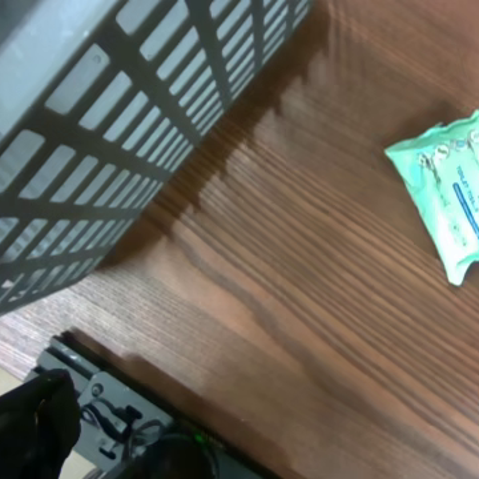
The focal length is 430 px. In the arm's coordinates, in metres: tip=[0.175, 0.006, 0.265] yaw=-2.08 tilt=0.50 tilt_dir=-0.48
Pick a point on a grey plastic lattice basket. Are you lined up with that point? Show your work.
Grey plastic lattice basket: at (36, 165)
Spot straight below the gripper: (290, 293)
Gap right in the picture ≈ -0.092 m
Gap up in the picture ≈ 0.062 m
Picture right, in the arm's axes = (cos(yaw), sin(yaw)) = (cos(-2.08), sin(-2.08)) = (-0.487, -0.873)
Picture up, in the arm's axes = (-sin(yaw), cos(yaw)) = (0.873, -0.487)
Move = gap right * picture right + gap up * picture up = -0.092 * (-0.487, -0.873) + 0.062 * (0.873, -0.487) = (0.099, 0.050) m
Goal = tip + move = (0.175, 0.006) + (0.099, 0.050) = (0.274, 0.056) m
Distance to move = sqrt(0.099^2 + 0.050^2) = 0.111 m
Lined up (within 0.02 m)? 0.111 >= 0.02, so no
